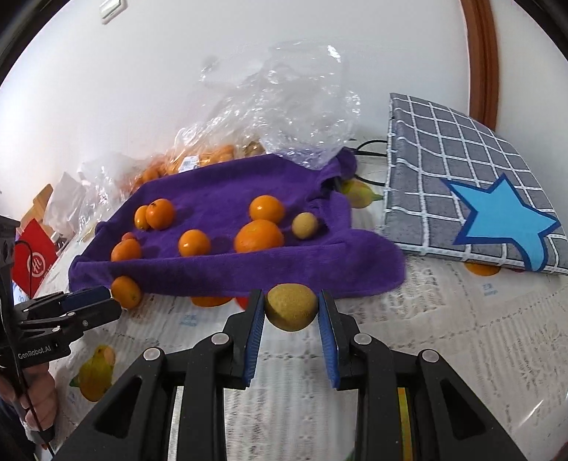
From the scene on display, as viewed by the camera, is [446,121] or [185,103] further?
[185,103]

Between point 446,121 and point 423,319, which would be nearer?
point 423,319

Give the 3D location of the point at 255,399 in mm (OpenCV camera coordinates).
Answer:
(-18, 102, 110)

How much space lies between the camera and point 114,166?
36.6 centimetres

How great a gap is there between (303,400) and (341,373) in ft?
0.22

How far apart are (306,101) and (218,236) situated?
0.763ft

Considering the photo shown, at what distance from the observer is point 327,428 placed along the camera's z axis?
88 mm

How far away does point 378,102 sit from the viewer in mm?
397

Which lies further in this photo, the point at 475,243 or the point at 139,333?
the point at 139,333

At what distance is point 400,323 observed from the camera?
0.13 meters

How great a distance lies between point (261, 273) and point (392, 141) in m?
0.27

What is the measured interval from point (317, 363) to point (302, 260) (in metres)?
0.07

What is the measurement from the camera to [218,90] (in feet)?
1.32

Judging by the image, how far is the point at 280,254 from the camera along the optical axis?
152 mm

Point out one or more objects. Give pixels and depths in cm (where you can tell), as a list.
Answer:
- purple towel [228, 194]: 31.2 cm
- lace tablecloth [453, 337]

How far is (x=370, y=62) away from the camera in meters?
0.34

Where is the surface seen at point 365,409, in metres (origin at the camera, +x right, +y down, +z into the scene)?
(0.021, 0.047, 0.043)

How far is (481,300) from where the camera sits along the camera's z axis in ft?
0.39
